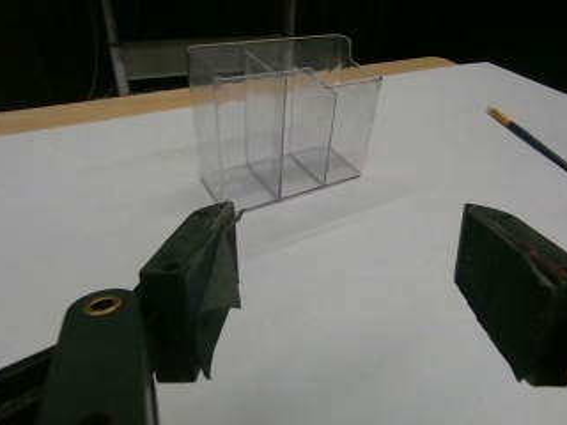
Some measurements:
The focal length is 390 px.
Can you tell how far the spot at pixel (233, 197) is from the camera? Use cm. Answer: 27.4 centimetres
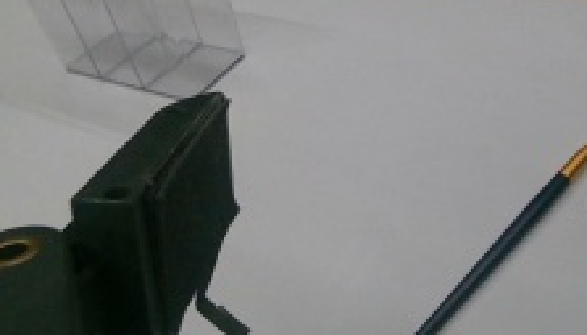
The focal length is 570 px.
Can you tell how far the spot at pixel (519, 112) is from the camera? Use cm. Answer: 29.5 centimetres
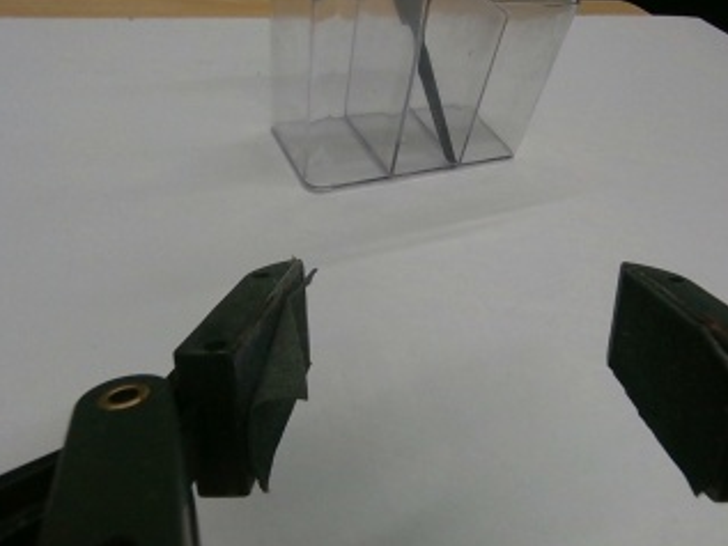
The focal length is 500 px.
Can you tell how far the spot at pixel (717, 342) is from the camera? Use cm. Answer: 6.7 centimetres
